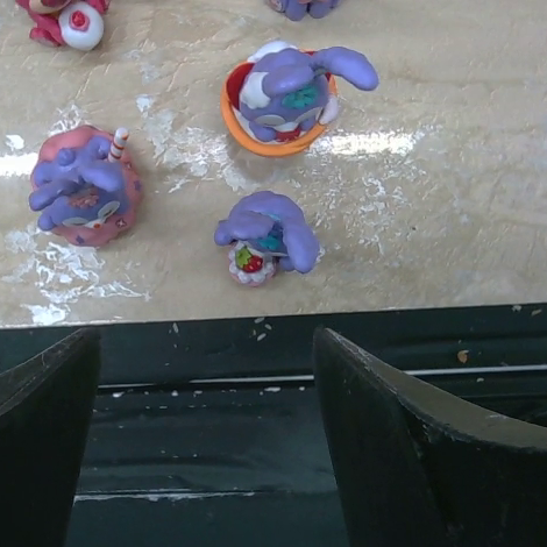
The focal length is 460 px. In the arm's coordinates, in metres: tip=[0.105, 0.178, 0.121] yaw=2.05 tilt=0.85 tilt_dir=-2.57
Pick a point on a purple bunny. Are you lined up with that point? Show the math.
Purple bunny: pixel (285, 90)
Where the gripper would land if it went straight down: (229, 311)
Offset right in the image ~ 0.025 m
Offset up in the image ~ 0.079 m
Image right, in the arm's axes = (cos(yaw), sin(yaw)) = (cos(2.05), sin(2.05)) = (-0.461, 0.887)
Image up, in the arm's axes = (-sin(yaw), cos(yaw)) = (-0.887, -0.461)
Move = offset right * image right + offset up * image up = 0.025 * (-0.461, 0.887) + 0.079 * (-0.887, -0.461) = (-0.082, -0.014) m
New position = tip + move = (0.105, 0.178) + (-0.082, -0.014) = (0.023, 0.164) m
Length of the move = sqrt((-0.082)**2 + (-0.014)**2) = 0.083 m
Lined up (within 0.02 m)? 0.083 >= 0.02, so no
